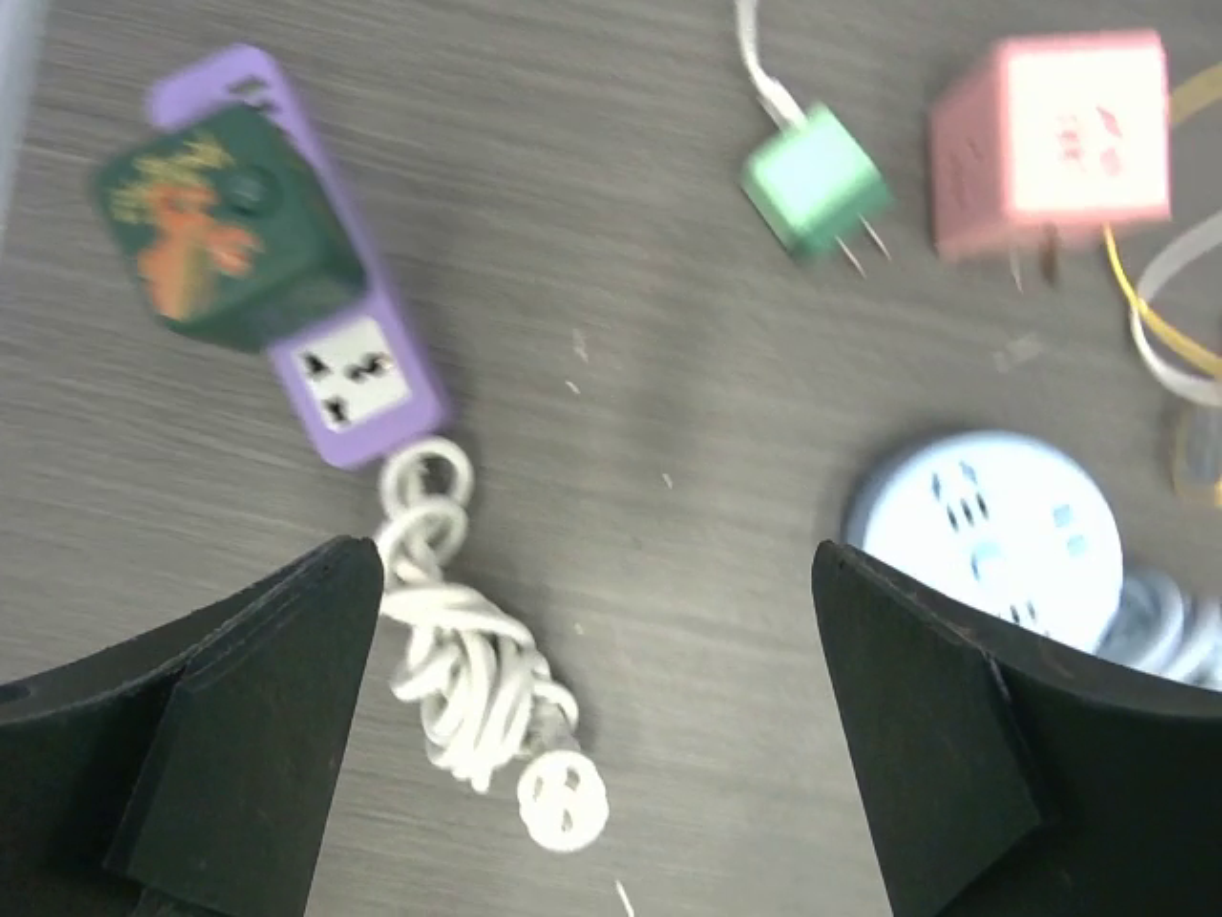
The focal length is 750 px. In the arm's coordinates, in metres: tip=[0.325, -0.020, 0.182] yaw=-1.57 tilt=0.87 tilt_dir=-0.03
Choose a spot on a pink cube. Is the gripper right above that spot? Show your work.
Pink cube: pixel (1051, 134)
Going straight down, the gripper lands at: (589, 504)
Error right in the image ≈ 0.159 m
Error up in the image ≈ 0.130 m
Image right, in the arm's axes = (cos(yaw), sin(yaw)) = (cos(-1.57), sin(-1.57)) = (0.001, -1.000)
Image up, in the arm's axes = (-sin(yaw), cos(yaw)) = (1.000, 0.001)
Move = error right × image right + error up × image up = 0.159 × (0.001, -1.000) + 0.130 × (1.000, 0.001) = (0.130, -0.159) m
Target = tip + move = (0.325, -0.020) + (0.130, -0.159) = (0.455, -0.179) m
Length of the move = √(0.130² + (-0.159)²) = 0.205 m
Lined up (within 0.02 m)? 0.205 ≥ 0.02, so no
